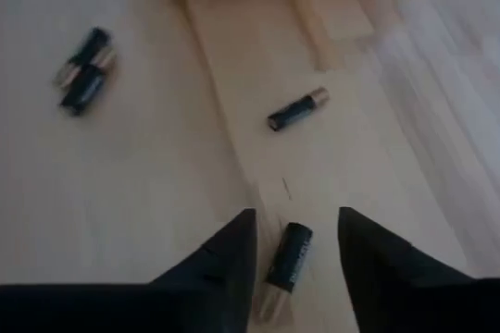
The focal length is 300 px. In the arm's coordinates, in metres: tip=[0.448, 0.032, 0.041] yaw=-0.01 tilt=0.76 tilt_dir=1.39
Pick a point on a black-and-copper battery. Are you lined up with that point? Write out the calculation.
Black-and-copper battery: pixel (316, 98)
Where the gripper would land, going straight down: (266, 241)
Offset right in the image ~ 0.031 m
Offset up in the image ~ 0.087 m
Image right, in the arm's axes = (cos(yaw), sin(yaw)) = (cos(-0.01), sin(-0.01)) = (1.000, -0.010)
Image up, in the arm's axes = (-sin(yaw), cos(yaw)) = (0.010, 1.000)
Move = offset right * image right + offset up * image up = 0.031 * (1.000, -0.010) + 0.087 * (0.010, 1.000) = (0.032, 0.087) m
Goal = tip + move = (0.448, 0.032) + (0.032, 0.087) = (0.480, 0.119) m
Distance to move = sqrt(0.032**2 + 0.087**2) = 0.093 m
Lined up (within 0.02 m)? 0.093 >= 0.02, so no
